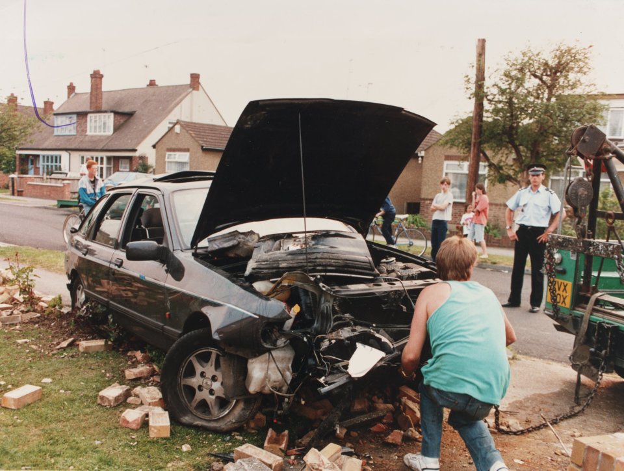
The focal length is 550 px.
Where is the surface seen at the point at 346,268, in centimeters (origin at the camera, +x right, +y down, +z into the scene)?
(27, 26, 429)

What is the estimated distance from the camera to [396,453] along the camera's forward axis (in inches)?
151

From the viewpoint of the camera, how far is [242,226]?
4.82m

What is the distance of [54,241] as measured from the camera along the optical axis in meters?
14.1

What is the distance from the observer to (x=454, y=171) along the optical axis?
84.8 feet

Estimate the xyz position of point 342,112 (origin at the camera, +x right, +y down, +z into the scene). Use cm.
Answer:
(23, -92, 414)

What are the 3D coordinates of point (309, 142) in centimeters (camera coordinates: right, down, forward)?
(-2, -74, 443)

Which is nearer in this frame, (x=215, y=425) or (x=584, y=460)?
(x=584, y=460)

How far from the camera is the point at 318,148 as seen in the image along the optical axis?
4508 millimetres

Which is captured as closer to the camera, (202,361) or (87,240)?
(202,361)

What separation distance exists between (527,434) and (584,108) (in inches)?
598

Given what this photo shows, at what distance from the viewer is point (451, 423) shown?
3.25 m

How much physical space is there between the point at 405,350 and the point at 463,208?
22.1 metres

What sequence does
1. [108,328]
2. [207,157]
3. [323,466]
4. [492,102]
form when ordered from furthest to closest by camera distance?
[207,157], [492,102], [108,328], [323,466]

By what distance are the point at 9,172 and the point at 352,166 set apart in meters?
53.7

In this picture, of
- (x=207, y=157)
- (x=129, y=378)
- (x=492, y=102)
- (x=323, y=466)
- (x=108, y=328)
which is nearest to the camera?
(x=323, y=466)

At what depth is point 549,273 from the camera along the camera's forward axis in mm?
5375

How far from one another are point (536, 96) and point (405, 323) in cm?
1538

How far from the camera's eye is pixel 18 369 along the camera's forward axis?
16.4 feet

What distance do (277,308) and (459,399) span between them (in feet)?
4.06

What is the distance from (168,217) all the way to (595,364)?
12.6ft

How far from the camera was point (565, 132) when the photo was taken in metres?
17.0

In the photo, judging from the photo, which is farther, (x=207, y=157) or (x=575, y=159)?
(x=207, y=157)
